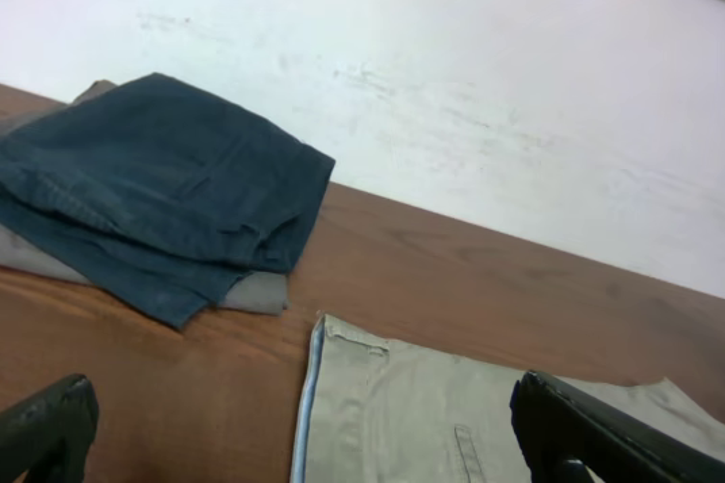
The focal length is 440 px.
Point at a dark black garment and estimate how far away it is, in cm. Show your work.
Location: (154, 184)
Opposite edges: (43, 119), (291, 268)
Apparent size = √((291 − 43)² + (268 − 119)²) = 289 px
Actual size ≈ 27.4 cm
Depth = focal length × actual size / apparent size = 440 × 27.4 / 289 = 41.7 cm
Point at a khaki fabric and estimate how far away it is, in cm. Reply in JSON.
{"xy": [409, 417], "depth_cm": 31.4}
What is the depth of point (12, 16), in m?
0.516
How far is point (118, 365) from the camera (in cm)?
27.7
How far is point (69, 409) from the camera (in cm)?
8.6
